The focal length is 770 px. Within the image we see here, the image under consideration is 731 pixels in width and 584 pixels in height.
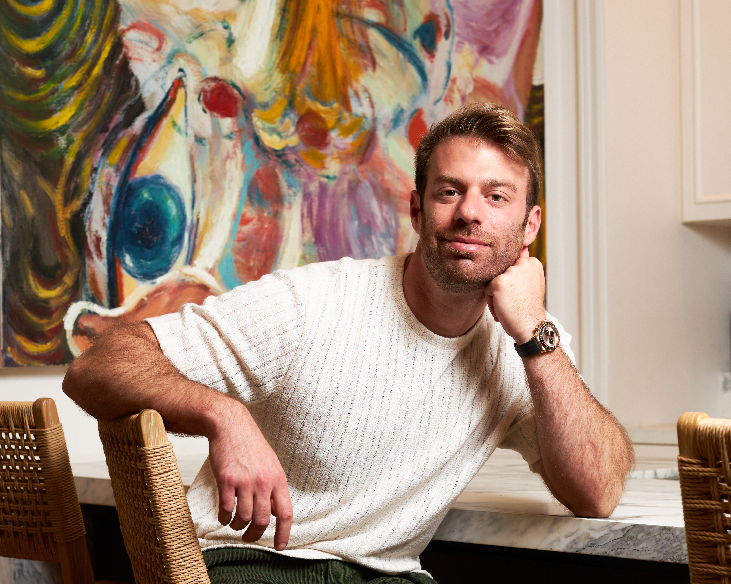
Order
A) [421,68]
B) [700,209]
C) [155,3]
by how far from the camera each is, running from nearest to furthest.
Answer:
[155,3] → [421,68] → [700,209]

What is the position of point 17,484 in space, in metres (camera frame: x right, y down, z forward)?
(-0.54, 0.30, 1.21)

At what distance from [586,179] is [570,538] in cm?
208

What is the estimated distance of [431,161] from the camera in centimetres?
136

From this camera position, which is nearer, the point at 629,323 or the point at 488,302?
the point at 488,302

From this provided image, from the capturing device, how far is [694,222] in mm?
3258

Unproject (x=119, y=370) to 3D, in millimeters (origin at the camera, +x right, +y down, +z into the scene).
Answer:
(-338, 108, 1064)

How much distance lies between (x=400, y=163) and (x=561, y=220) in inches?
33.4

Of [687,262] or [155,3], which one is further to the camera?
[687,262]

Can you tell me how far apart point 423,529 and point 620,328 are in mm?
2055

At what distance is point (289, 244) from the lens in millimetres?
2260

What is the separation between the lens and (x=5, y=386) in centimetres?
173

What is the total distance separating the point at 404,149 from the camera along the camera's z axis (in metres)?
2.59

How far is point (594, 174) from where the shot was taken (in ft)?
9.93

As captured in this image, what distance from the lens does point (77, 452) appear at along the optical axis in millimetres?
1873

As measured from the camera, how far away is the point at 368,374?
1.25 m

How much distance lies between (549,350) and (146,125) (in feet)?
3.94

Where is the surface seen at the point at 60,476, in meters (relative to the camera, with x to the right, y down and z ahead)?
(-0.46, 0.28, 1.18)

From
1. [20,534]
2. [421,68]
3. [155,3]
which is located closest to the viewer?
[20,534]

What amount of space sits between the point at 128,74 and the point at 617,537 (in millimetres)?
1502

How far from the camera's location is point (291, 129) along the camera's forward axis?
7.50 feet

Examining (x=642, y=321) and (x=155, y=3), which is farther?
(x=642, y=321)

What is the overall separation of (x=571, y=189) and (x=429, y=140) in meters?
1.84
